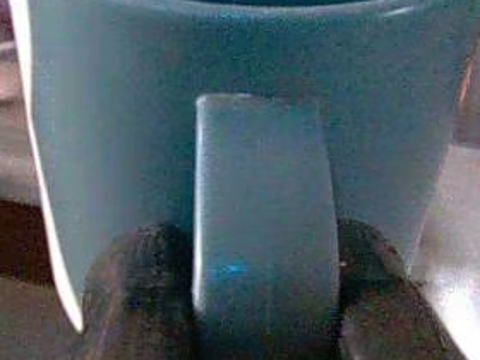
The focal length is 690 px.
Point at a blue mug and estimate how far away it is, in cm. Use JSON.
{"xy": [247, 31], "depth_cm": 7.9}
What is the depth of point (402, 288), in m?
0.074
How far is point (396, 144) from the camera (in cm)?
9.9
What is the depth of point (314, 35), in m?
0.079
